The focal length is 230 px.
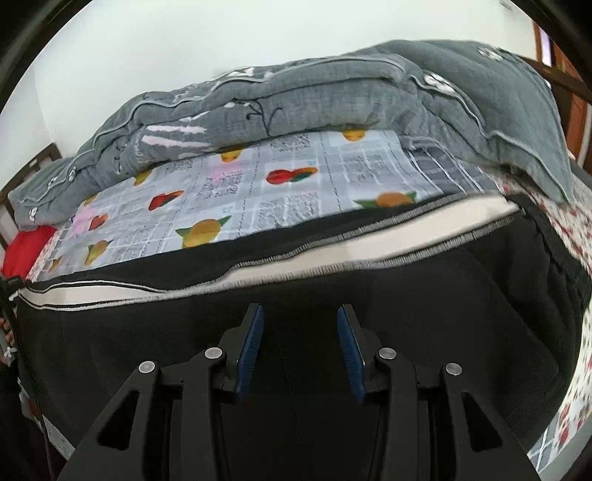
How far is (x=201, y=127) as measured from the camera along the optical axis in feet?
1.202

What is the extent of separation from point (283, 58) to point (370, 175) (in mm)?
512

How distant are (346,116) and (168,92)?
0.452 metres

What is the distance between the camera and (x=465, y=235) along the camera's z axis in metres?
0.168

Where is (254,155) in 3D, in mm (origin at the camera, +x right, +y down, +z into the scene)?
(-89, -184, 404)

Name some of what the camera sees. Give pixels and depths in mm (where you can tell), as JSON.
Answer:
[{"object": "grey quilt", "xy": [296, 96], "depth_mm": 340}, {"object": "cream band", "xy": [333, 255]}, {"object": "red pillow", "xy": [26, 252]}, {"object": "fruit-printed cloth", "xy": [258, 184], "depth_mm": 342}, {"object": "pants", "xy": [407, 296]}]

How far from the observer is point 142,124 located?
0.399 meters

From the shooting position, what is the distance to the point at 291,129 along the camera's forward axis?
39.0 centimetres

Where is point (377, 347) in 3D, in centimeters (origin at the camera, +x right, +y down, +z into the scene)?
(3.0, 3.8, 8.1)

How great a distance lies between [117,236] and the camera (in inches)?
12.46

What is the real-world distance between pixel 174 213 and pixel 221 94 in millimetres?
253

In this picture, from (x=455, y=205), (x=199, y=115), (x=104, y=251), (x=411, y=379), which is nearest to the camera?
(x=411, y=379)

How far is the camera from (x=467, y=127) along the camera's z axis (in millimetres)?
294

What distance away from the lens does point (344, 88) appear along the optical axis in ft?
1.057

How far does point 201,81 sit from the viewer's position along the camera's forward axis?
0.531 meters

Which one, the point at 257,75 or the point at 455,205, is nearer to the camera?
the point at 455,205

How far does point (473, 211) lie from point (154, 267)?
33.8cm

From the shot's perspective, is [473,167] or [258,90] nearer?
[473,167]
